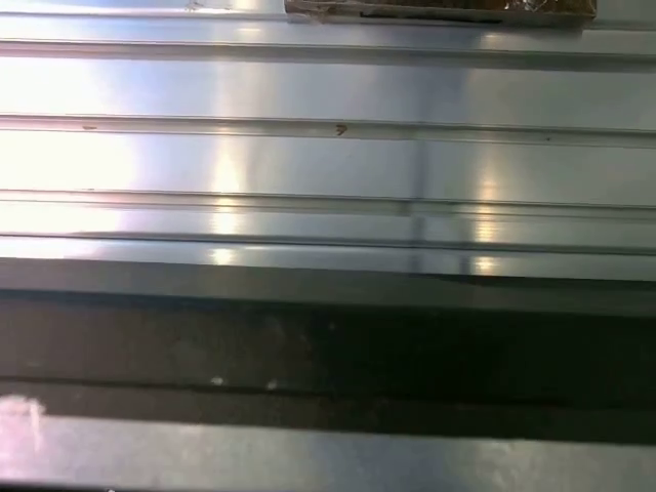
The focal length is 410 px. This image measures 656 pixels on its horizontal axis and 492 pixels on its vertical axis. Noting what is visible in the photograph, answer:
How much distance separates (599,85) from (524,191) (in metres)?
0.07

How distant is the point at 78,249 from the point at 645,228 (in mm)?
314

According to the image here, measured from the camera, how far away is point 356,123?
21.9cm

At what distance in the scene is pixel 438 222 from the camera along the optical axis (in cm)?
22.3

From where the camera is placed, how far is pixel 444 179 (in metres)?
0.22

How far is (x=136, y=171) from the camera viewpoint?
0.22 metres

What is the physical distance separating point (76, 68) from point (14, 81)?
34 mm

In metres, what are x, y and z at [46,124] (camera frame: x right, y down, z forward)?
(-0.153, -0.070, 0.220)

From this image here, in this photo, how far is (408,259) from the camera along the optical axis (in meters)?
0.23

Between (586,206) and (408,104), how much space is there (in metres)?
0.11

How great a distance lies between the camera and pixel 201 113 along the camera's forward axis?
21.9cm

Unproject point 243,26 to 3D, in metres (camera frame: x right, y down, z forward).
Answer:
(-0.045, -0.122, 0.217)

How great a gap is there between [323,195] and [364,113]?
49mm

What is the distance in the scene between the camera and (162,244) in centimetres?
22.5

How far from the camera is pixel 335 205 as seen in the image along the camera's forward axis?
0.22 m

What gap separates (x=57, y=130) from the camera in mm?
220

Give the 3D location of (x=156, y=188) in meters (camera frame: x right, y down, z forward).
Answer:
(-0.094, -0.035, 0.223)

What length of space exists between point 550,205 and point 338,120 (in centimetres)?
12.5
